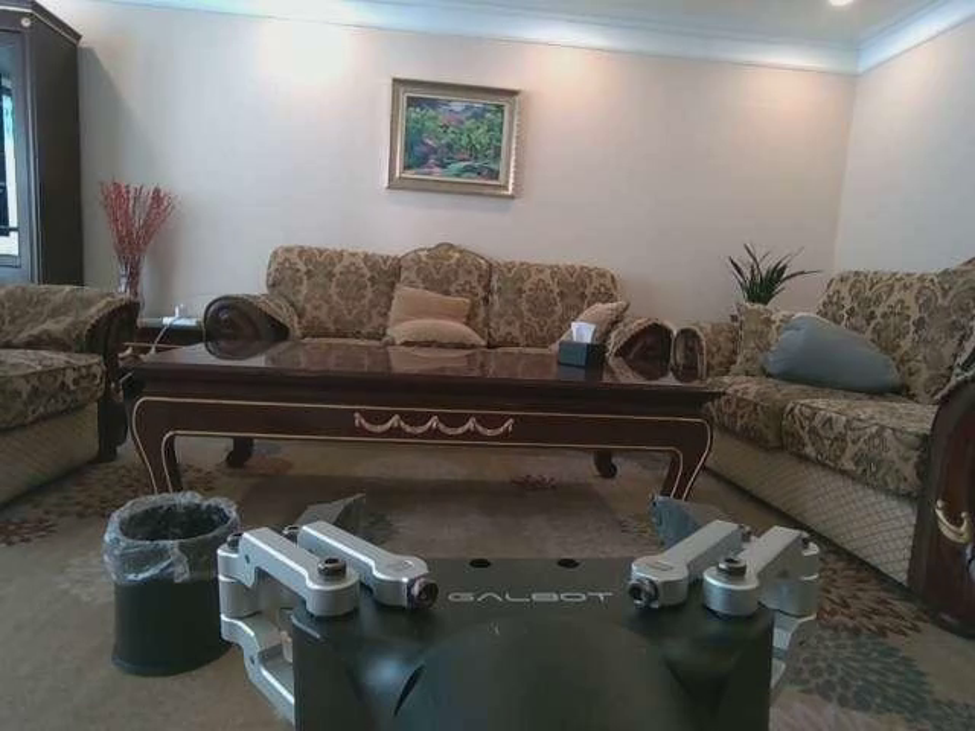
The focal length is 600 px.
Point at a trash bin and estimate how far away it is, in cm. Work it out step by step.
Pixel: (169, 579)
Edge pixels: (171, 494), (171, 675)
Span in the image = 675 - 494 = 181 px
Actual span ≈ 35.5 cm
Depth = focal length · actual span / span in the image = 600 · 35.5 / 181 = 117.7 cm
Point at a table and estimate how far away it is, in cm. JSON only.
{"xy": [428, 383], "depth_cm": 166.9}
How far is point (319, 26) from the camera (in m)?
3.501
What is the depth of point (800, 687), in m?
1.126
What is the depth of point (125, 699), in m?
1.034
